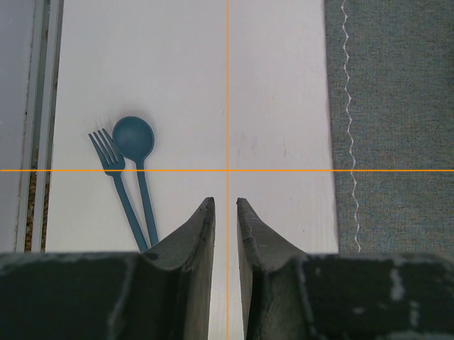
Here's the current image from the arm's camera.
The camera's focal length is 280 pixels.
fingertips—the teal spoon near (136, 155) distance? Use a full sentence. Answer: The gap between the jaw tips and the teal spoon near (136, 155) is about 16.6 centimetres.
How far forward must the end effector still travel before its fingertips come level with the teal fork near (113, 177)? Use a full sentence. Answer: The fingertips would come level with the teal fork near (113, 177) after a forward move of 9.8 centimetres.
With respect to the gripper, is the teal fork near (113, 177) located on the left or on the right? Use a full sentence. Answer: To center on the teal fork near (113, 177), the arm must translate left.
